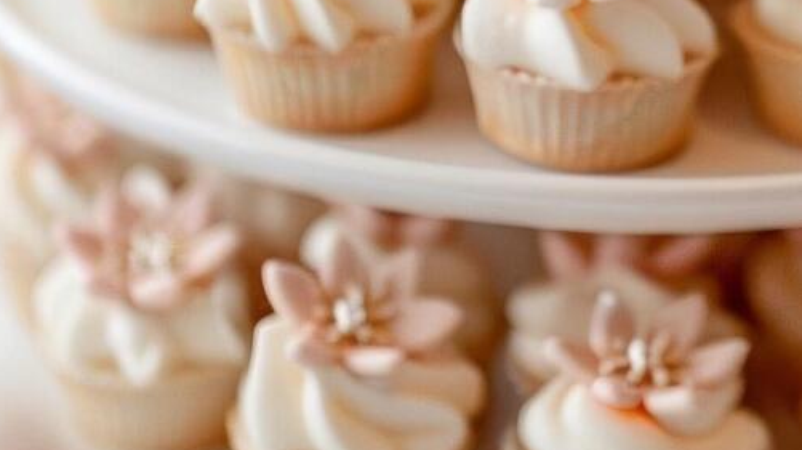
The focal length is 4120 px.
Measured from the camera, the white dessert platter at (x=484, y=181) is seventy-two centimetres away.
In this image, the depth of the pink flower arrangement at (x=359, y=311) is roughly seventy-four centimetres.
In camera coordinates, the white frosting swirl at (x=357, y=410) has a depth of seventy-three centimetres.
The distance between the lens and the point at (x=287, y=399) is seventy-three centimetres.
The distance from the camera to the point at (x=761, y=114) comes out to seventy-six centimetres.
